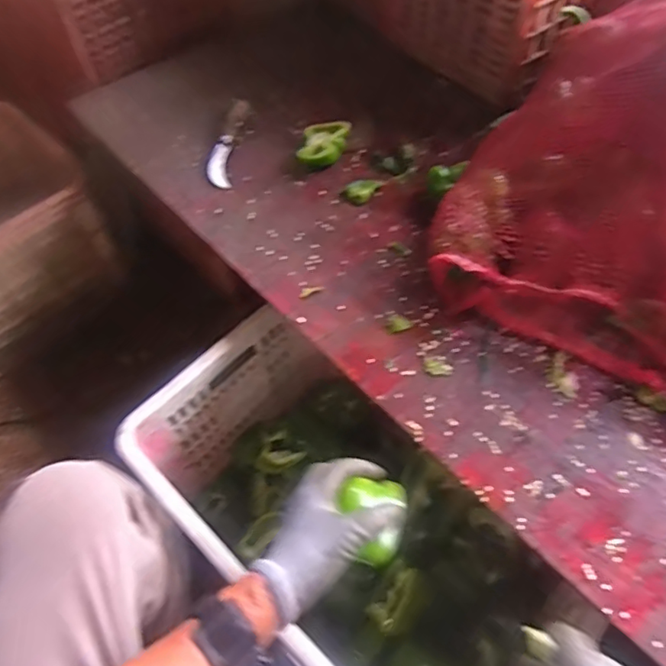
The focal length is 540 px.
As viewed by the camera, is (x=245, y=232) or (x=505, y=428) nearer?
(x=505, y=428)

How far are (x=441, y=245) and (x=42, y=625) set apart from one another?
51.4cm

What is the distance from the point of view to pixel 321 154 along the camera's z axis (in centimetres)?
79.3

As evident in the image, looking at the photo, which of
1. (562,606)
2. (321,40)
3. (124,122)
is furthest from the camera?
(321,40)

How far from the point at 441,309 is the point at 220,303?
63.3cm

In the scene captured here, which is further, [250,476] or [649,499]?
[250,476]

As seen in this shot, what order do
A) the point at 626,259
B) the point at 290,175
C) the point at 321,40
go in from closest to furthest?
the point at 626,259 < the point at 290,175 < the point at 321,40

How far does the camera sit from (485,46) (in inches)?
33.67

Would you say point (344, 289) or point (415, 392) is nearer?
point (415, 392)

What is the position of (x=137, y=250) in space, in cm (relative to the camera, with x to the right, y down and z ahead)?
(-40.1, -17.0, 110.6)

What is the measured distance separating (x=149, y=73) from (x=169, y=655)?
963 mm

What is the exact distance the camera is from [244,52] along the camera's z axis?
1.10 metres

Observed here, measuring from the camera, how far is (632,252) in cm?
61.3

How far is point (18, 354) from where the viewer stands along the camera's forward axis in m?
1.06

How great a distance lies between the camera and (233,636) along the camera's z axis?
384 mm

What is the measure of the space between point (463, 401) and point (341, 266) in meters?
0.23

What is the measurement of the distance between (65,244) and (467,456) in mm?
848

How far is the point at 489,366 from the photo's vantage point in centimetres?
60.5

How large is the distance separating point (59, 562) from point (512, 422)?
425mm

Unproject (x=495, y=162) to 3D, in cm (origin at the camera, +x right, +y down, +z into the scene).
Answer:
(20.2, -21.4, 67.4)

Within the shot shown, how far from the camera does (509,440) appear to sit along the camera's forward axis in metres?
0.56

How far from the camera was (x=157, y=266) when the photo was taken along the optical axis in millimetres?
1124

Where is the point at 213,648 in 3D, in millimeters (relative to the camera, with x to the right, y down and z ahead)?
(-81, 213, 377)
